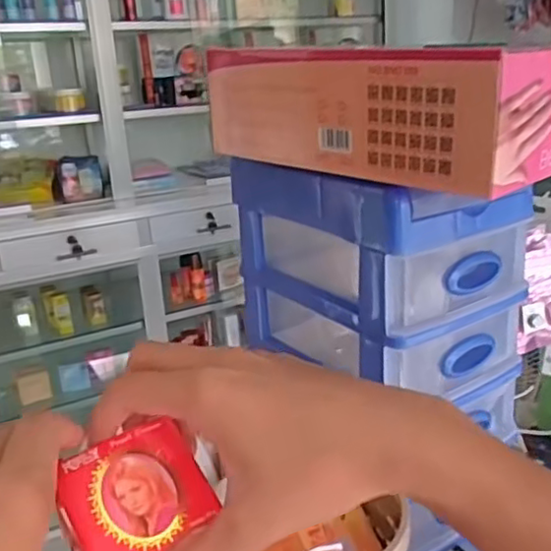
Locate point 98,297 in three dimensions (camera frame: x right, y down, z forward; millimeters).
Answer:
(-471, 59, 1751)

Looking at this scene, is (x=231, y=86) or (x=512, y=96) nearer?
(x=512, y=96)

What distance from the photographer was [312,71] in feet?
1.159

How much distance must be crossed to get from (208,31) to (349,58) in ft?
5.373

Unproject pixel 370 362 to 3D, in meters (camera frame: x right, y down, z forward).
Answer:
(0.058, 0.053, 0.392)

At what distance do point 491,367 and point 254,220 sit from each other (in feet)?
0.650

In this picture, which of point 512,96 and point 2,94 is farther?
point 2,94

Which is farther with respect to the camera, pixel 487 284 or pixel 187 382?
pixel 487 284

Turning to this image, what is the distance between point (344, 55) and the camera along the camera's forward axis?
338 mm

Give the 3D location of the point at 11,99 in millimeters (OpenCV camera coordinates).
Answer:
(-653, -436, 1630)

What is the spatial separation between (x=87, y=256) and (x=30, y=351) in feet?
1.056

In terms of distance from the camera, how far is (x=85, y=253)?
161.0 centimetres

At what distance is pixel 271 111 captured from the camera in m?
0.386

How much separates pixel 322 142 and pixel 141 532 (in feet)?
0.727

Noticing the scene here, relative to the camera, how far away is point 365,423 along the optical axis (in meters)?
0.245

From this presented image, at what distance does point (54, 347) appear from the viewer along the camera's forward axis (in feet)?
5.721

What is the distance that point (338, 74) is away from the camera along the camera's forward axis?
1.122 ft

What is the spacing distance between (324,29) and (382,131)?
186.5 centimetres

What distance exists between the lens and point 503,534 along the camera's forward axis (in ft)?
0.797

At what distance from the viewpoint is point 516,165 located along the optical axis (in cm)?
30.7

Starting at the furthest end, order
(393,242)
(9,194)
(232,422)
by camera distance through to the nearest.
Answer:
(9,194)
(393,242)
(232,422)

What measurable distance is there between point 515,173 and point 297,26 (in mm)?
1884

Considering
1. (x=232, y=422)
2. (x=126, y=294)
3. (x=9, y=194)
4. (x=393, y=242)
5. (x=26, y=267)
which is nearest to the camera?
(x=232, y=422)
